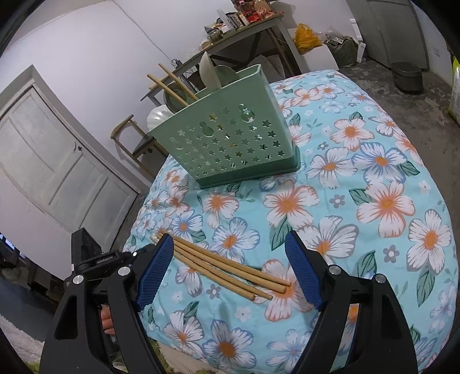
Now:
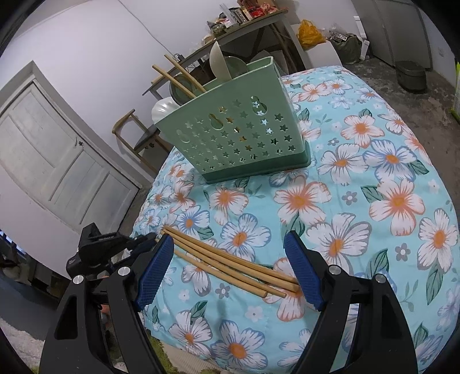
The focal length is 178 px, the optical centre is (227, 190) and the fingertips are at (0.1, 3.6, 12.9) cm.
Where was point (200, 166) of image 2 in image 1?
[194, 172]
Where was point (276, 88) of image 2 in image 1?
[263, 95]
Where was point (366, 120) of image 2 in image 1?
[356, 124]
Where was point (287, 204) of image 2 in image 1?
[276, 207]
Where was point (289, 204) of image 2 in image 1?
[278, 208]
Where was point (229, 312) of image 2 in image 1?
[219, 312]
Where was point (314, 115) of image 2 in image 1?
[304, 120]
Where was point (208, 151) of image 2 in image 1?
[201, 157]
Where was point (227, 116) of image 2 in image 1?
[217, 124]
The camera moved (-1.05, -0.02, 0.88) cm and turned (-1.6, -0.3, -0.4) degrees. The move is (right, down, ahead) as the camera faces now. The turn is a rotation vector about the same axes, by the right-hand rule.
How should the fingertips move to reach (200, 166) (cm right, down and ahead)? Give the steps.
Match in image 1: (194, 172)
Lens distortion: small
With the camera's turn undone = (194, 172) rotated by (1.6, 0.3, 0.4) degrees = (195, 167)
Parallax in x = 195 - 200 = -5 px, too small to triangulate
Depth by eye ≈ 28.7 cm
Right of the camera = (x - centre x) * depth / focal length = (200 - 227) * 28.7 / 178 = -4.4 cm
Down from the camera = (y - centre y) * depth / focal length = (166 - 190) * 28.7 / 178 = -3.9 cm
From the fingertips = (right, down, depth) - fingertips = (-4.4, -3.9, 28.7) - (0.1, 3.6, 12.9) = (-4.5, -7.5, 15.8) cm
If I closed now, would that point be between the fingertips? no
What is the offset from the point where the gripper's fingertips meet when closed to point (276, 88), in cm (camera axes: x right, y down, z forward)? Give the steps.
Match in image 1: (263, 95)
Lens distortion: too large to triangulate
Depth by eye ≈ 15.1 cm
Right of the camera ≈ 4.9 cm
Down from the camera ≈ -10.2 cm
From the fingertips = (right, down, depth) - fingertips = (4.9, -10.2, 15.1) - (0.1, 3.6, 12.9) = (4.8, -13.8, 2.2) cm
If I closed now, would that point be between the fingertips? no
